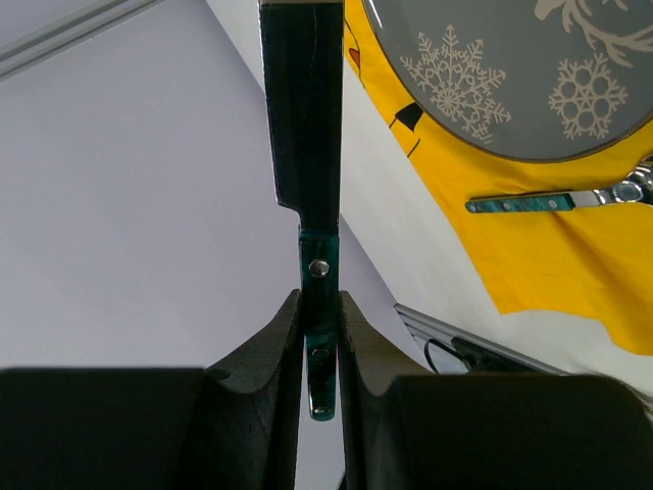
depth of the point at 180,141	70.3cm.
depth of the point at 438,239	46.2cm.
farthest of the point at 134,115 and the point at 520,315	The point at 134,115.
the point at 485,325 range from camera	49.7cm.
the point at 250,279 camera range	74.4cm.
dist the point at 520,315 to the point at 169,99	64.5cm.
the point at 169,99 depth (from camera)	69.6cm.
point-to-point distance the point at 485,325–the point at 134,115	64.7cm.
